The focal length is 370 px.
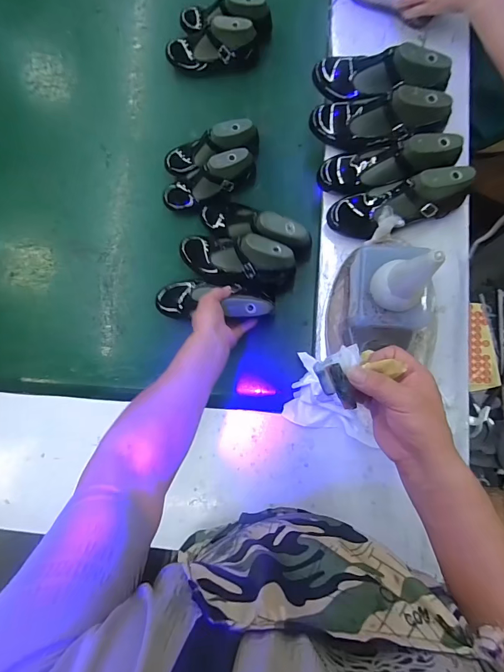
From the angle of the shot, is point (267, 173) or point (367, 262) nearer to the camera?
point (367, 262)

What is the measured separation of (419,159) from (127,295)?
1.937 feet

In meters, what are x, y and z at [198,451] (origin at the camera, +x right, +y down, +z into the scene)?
(-0.096, 0.207, 0.654)

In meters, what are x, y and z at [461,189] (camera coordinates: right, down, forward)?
(0.342, -0.240, 0.600)

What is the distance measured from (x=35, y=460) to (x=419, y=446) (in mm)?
687

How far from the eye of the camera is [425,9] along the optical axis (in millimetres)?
634

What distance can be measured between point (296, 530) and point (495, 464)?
0.545 meters

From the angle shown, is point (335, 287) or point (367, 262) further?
point (335, 287)

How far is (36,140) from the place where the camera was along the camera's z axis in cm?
84.0

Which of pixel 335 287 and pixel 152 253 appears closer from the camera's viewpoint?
pixel 335 287

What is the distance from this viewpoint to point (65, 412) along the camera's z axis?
2.376 ft

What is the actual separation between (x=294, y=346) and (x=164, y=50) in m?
0.695

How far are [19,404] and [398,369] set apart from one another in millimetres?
704

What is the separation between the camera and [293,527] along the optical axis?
34.5 centimetres

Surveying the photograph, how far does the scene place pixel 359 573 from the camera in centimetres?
27.7

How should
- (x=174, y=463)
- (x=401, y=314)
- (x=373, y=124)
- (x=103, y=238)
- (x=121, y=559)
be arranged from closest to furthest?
(x=121, y=559) < (x=174, y=463) < (x=401, y=314) < (x=373, y=124) < (x=103, y=238)

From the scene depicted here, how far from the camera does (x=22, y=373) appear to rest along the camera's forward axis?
2.492 feet

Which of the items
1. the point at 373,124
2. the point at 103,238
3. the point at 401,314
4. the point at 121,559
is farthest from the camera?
the point at 103,238

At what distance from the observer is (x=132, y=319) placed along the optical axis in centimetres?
75.7

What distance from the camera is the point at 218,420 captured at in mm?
651

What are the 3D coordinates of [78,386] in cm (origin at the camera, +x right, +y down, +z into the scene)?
(-35.2, 10.2, 74.4)

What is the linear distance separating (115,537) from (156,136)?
2.586 ft

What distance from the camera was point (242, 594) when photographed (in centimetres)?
23.8
